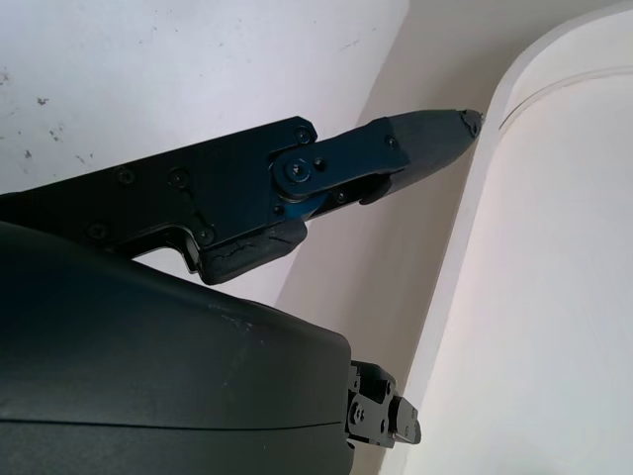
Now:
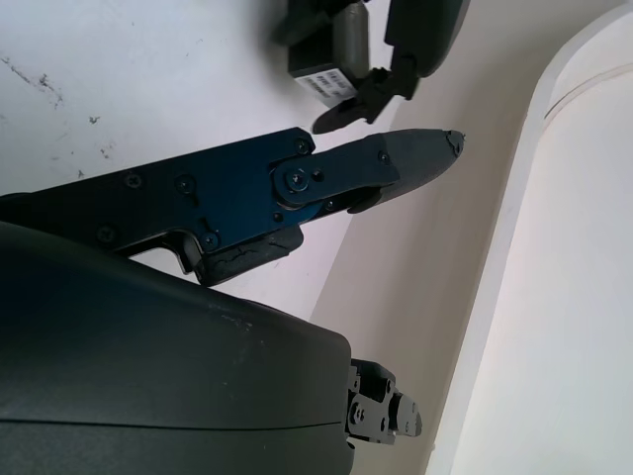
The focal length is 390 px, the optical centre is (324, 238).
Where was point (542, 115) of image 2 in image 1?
[498, 125]
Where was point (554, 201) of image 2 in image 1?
[510, 207]
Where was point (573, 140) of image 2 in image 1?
[528, 149]
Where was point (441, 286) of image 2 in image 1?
[401, 289]
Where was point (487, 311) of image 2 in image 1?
[442, 312]
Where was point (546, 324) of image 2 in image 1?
[501, 325]
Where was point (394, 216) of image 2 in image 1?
[356, 219]
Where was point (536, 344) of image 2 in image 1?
[491, 345]
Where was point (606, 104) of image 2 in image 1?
[559, 117]
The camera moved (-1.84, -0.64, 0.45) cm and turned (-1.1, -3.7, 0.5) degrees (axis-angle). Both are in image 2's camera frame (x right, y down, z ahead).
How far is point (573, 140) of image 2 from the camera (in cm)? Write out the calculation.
Match in image 1: (528, 149)
Lens distortion: small
With the camera's turn undone = (528, 149) rotated by (1.1, 3.7, -0.5) degrees = (561, 136)
Parallax in x = 561 − 573 = -12 px
Pixels from centre = 561 − 324 = 237 px
Depth = (focal length × move right − pixels from centre × move ahead) / parallax = (390 × (-1.84) − 237 × 0.45) / (-12) = (-717.6 − 106.65) / (-12) = -824.25 / (-12) = 68.7 cm
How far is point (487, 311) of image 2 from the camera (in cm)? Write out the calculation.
Match in image 1: (442, 312)
Lens distortion: small
With the camera's turn undone = (442, 312) rotated by (1.1, 3.7, -0.5) degrees = (470, 305)
Parallax in x = 470 − 487 = -17 px
Pixels from centre = 470 − 324 = 146 px
Depth = (focal length × move right − pixels from centre × move ahead) / parallax = (390 × (-1.84) − 146 × 0.45) / (-17) = (-717.6 − 65.7) / (-17) = -783.3 / (-17) = 46.1 cm
